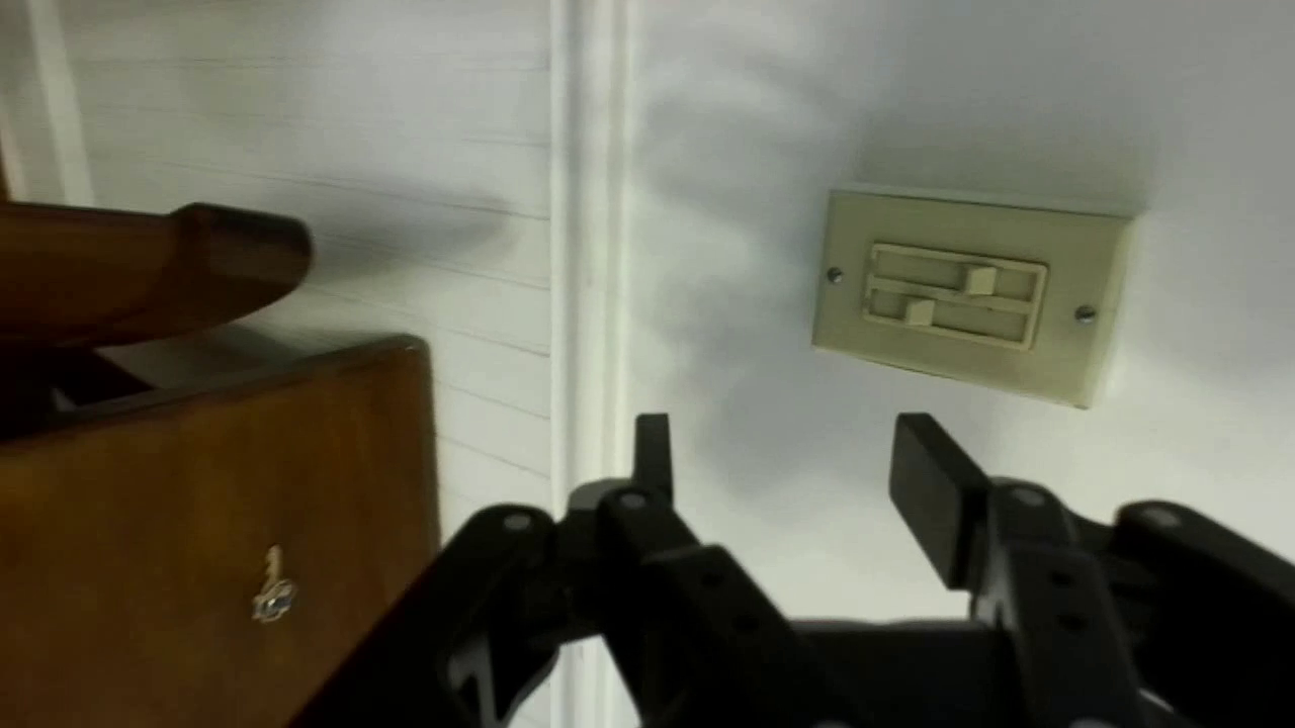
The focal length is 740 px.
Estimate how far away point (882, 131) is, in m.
0.336
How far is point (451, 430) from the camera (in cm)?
57.4
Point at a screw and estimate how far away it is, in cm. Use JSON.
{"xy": [1086, 313], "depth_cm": 27.0}
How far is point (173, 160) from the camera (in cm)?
70.8
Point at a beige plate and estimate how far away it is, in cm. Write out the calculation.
Position in the image: (1062, 355)
Edge pixels: (958, 381), (981, 202)
Span in pixels = sqrt((981 - 958)^2 + (381 - 202)^2) = 180 px
Real span ≈ 7.0 cm
Distance = focal length * real span / span in pixels = 740 * 7.0 / 180 = 28.8 cm
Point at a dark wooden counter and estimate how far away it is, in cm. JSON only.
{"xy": [254, 466], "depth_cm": 46.9}
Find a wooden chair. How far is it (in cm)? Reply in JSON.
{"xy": [183, 267], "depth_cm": 23.5}
